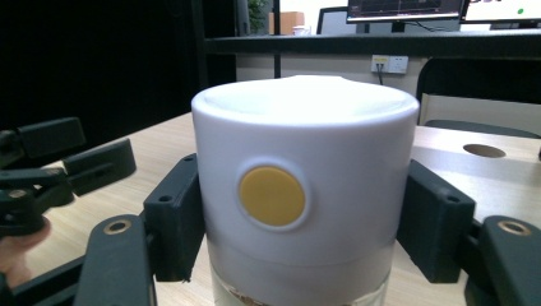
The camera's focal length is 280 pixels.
Depth to the spot at x=234, y=274, please.
3.0 inches
Please report the distance between the lens and the white lid at x=305, y=153.
2.2 inches
camera to the round yellow button at x=272, y=195 distance pls
2.4 inches
Camera-to-spot at x=499, y=209 range?
12.3 inches
Give me the depth of the spot at x=414, y=29.
65.5 inches
